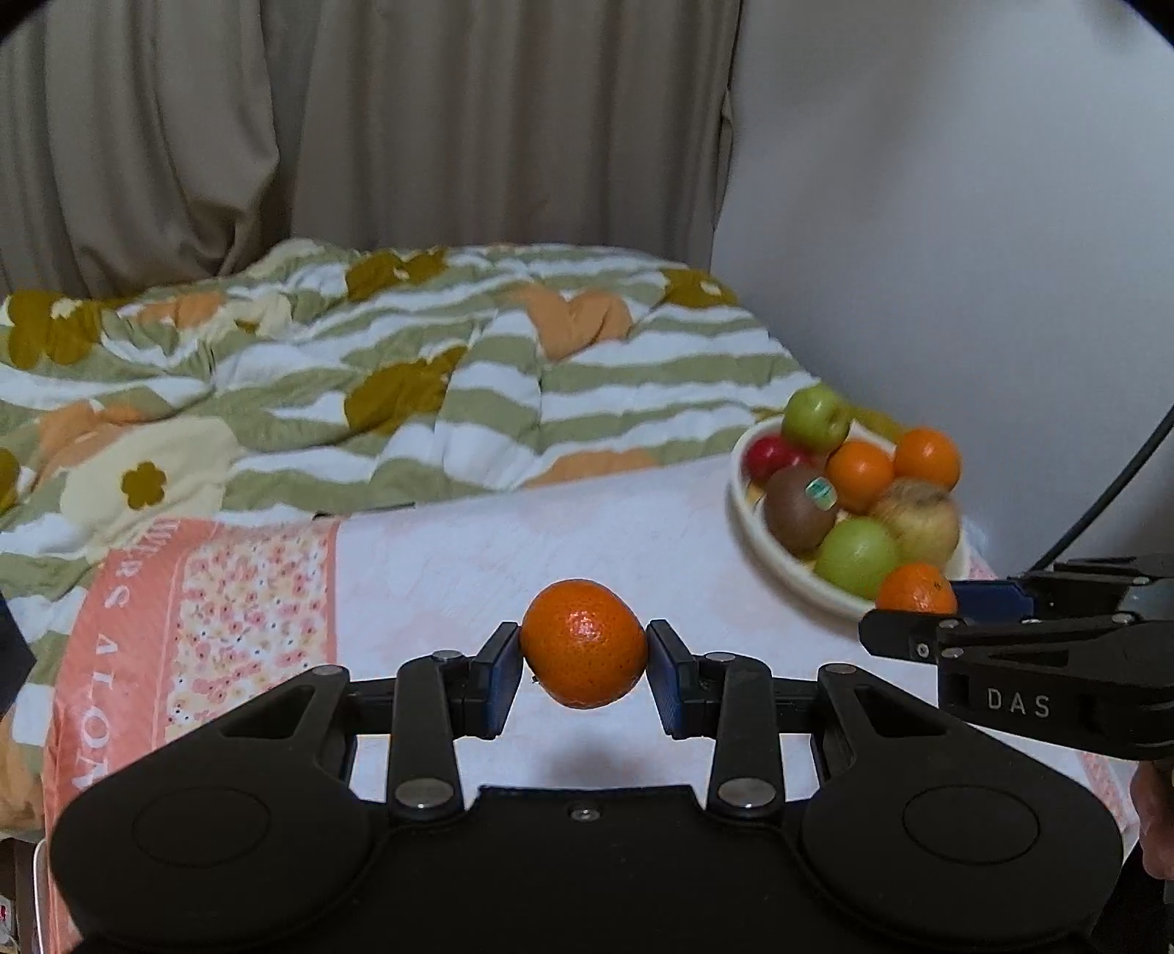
Determine whether the mandarin is narrower than 2 cm. Answer yes or no.
Answer: No.
depth from camera for the mandarin
Answer in cm.
Answer: ~13.4 cm.
